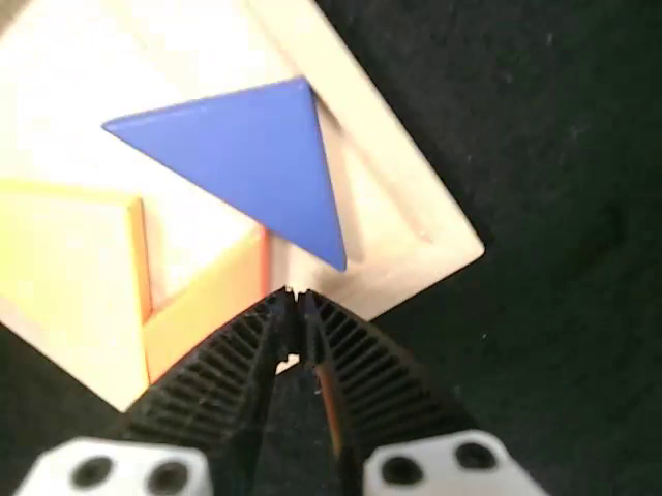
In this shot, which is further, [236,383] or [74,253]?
[74,253]

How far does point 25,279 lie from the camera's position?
130 millimetres

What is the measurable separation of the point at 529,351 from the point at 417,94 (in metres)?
0.086

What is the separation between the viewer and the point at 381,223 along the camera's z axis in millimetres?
123

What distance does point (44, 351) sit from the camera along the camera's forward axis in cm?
14.3

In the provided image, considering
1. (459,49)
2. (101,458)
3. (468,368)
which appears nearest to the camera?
(101,458)

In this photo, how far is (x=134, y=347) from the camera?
0.139m

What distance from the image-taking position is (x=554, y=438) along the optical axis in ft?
0.529

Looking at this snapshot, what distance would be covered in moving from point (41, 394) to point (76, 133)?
94 mm

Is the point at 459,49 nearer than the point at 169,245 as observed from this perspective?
Yes

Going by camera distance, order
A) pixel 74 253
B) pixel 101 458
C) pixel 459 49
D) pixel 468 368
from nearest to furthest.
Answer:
pixel 101 458
pixel 459 49
pixel 74 253
pixel 468 368

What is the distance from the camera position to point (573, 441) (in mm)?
162

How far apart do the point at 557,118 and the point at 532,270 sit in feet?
0.138

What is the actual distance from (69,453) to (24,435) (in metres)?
0.120

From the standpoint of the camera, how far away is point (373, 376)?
9.7 centimetres

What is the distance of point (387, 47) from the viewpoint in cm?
10.5

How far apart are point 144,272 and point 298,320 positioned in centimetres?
4.5

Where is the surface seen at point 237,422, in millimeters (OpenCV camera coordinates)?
(-16, 33, 85)

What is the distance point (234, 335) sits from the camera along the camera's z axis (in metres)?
0.107

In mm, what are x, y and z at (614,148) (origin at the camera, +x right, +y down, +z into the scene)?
(70, -22, 114)

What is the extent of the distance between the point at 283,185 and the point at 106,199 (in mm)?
47

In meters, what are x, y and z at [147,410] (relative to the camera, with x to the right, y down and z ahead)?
(-0.033, 0.031, 0.087)

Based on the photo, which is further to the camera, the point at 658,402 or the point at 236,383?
the point at 658,402
